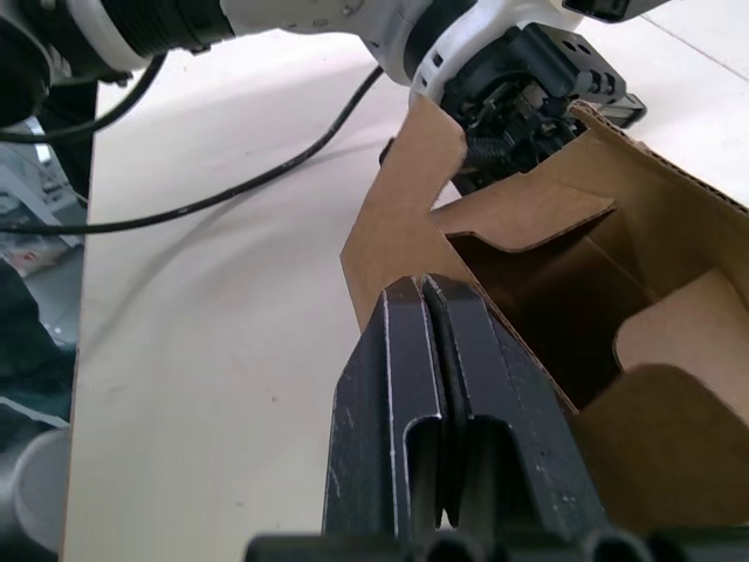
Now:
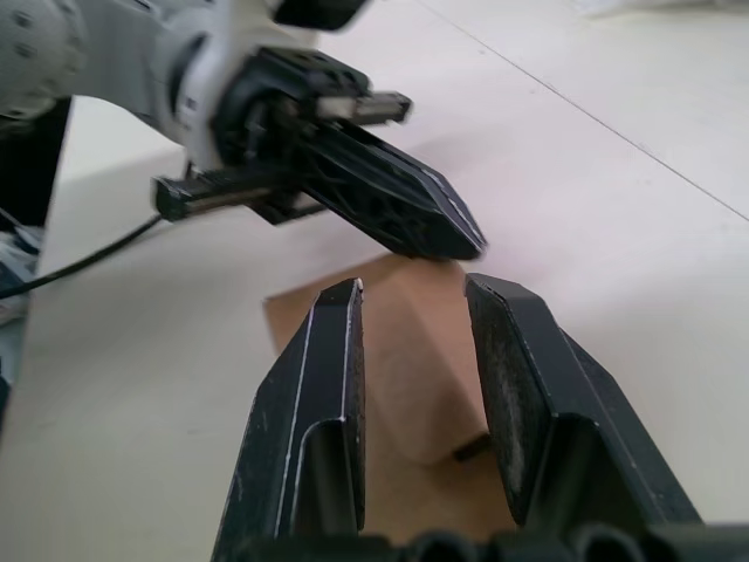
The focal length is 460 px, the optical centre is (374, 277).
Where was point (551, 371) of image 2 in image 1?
on the gripper
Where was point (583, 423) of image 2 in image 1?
on the gripper
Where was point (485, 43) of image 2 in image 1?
out of view
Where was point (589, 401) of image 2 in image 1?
on the gripper
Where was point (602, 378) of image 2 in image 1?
on the gripper
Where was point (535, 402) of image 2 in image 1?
on the gripper
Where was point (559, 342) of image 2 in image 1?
on the gripper
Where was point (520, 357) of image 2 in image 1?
on the gripper
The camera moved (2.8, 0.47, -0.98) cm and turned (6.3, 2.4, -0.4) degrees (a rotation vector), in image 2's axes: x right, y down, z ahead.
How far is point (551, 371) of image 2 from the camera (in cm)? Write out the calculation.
Match in image 1: it moves with the camera, so can't triangulate
Depth by eye ≈ 6.5 cm
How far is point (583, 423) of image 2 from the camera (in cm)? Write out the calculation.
Match in image 1: it moves with the camera, so can't triangulate
Depth by eye ≈ 6.0 cm
